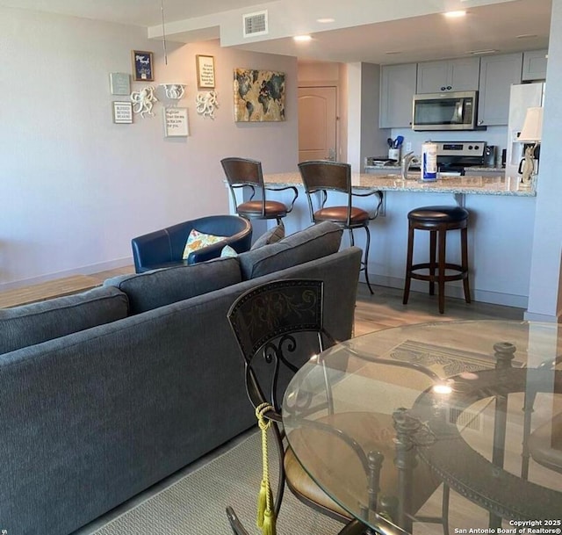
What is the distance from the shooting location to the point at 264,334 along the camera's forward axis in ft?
5.73

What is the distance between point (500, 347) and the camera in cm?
201

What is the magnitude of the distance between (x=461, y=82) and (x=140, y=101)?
3.70m

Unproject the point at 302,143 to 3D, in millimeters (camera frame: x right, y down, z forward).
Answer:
(334, -1920, 8773)

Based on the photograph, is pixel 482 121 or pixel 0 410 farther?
pixel 482 121

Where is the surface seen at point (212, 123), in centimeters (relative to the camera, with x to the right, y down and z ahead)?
(-78, -164, 644)

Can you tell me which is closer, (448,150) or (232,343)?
(232,343)

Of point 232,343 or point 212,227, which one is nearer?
point 232,343

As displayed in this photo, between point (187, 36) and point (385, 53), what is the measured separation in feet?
6.84

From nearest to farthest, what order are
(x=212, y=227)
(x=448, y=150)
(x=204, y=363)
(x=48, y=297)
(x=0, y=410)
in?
(x=0, y=410) → (x=204, y=363) → (x=48, y=297) → (x=212, y=227) → (x=448, y=150)

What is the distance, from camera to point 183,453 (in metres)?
2.17

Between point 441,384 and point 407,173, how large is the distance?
3300 millimetres

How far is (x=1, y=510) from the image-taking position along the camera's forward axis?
163cm

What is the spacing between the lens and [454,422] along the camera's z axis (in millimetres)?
1574

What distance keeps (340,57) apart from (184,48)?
174 cm

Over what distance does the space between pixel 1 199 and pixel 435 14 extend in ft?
12.6

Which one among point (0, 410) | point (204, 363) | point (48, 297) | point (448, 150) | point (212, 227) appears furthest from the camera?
point (448, 150)

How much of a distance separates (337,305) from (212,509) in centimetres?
118

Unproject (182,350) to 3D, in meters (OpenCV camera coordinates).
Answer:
(-0.36, 0.30, 2.05)

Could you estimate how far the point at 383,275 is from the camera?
481 cm

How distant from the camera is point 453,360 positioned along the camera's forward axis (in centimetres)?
204

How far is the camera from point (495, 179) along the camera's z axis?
472cm

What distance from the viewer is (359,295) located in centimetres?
455
